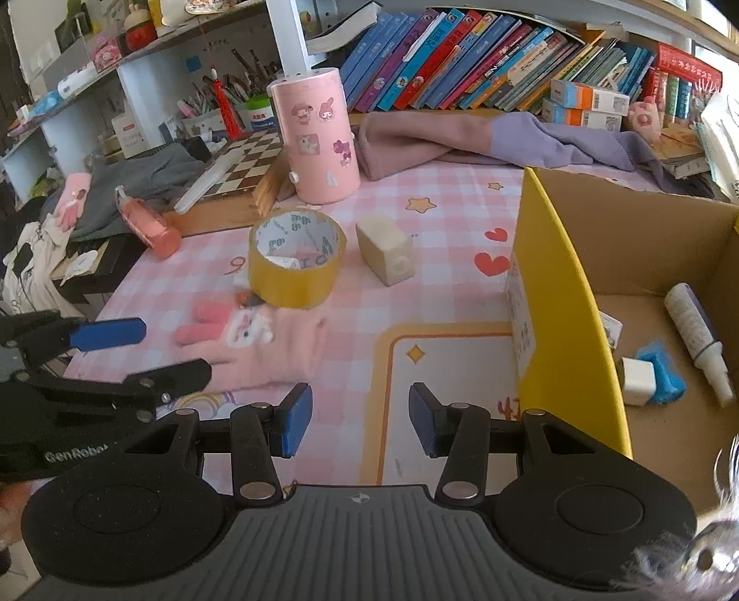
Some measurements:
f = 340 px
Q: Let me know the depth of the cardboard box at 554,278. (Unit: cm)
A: 15.5 cm.
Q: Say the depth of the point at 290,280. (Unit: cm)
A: 26.8 cm.
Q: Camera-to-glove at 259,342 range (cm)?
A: 27.1 cm.
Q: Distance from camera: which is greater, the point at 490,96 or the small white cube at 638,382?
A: The point at 490,96.
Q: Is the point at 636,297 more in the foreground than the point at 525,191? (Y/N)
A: N.
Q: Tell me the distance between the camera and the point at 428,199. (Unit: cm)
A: 39.7 cm.
